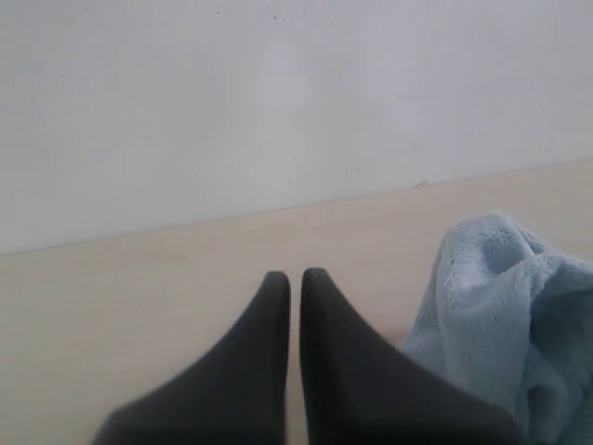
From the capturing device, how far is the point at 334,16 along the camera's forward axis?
2.032ft

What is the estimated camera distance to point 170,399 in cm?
6.0

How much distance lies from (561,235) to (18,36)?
2.309 ft

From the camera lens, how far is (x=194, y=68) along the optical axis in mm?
608

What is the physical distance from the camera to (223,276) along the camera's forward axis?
0.552m

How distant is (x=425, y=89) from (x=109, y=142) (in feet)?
1.513

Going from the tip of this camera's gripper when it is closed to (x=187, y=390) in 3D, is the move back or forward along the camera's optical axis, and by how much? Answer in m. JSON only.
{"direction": "back", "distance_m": 0.057}

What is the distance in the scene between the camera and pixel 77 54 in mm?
572

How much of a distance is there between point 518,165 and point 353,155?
11.83 inches

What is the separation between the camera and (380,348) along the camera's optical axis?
0.078 m

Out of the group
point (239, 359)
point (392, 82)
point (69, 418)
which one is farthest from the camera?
point (392, 82)

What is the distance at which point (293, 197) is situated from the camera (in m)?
0.718

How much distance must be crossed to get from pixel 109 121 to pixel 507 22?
58.0cm

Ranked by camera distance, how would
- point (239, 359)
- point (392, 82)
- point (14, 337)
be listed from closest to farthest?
point (239, 359)
point (14, 337)
point (392, 82)

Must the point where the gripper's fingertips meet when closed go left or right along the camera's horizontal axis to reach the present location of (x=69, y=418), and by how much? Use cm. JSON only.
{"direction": "left", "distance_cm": 18.5}

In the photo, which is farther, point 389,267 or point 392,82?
point 392,82

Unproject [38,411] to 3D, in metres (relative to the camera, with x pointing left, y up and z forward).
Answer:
(0.214, -0.175, 0.385)

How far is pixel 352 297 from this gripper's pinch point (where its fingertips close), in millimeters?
381

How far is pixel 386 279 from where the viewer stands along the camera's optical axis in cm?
51.4

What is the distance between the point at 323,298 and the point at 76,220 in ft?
2.123

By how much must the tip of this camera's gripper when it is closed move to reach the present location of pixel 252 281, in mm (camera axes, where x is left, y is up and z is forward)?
(51, -62, 417)

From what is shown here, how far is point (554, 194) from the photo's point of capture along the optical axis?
68.8cm

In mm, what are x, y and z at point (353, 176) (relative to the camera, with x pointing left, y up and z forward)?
(-94, 40, 726)

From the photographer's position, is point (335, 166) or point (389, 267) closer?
point (389, 267)

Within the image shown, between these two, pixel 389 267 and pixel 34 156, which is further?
pixel 34 156

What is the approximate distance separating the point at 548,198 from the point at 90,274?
64.4 centimetres

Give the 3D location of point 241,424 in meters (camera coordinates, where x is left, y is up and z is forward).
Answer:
(0.006, -0.025, 0.052)
